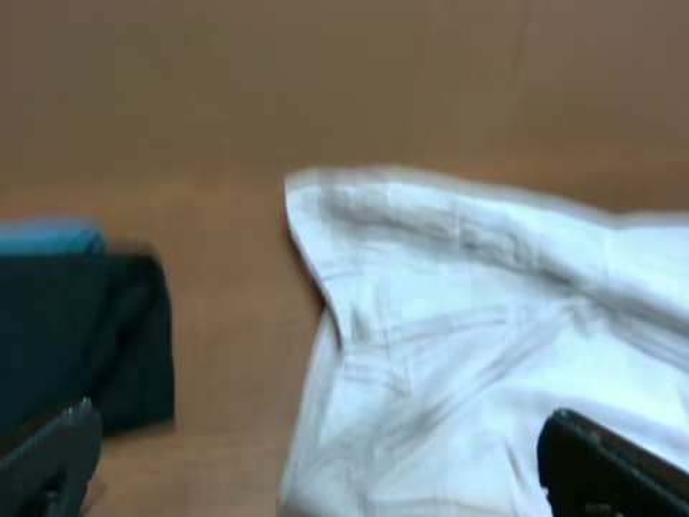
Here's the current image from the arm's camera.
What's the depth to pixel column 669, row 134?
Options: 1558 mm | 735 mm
735 mm
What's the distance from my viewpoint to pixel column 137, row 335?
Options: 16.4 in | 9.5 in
16.4 in
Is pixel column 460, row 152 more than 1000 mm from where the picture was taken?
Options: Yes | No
No
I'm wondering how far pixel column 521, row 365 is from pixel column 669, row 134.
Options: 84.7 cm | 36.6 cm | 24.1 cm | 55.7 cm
55.7 cm
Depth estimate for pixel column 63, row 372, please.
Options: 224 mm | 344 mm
344 mm
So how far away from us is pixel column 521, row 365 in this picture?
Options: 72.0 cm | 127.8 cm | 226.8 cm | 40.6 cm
40.6 cm
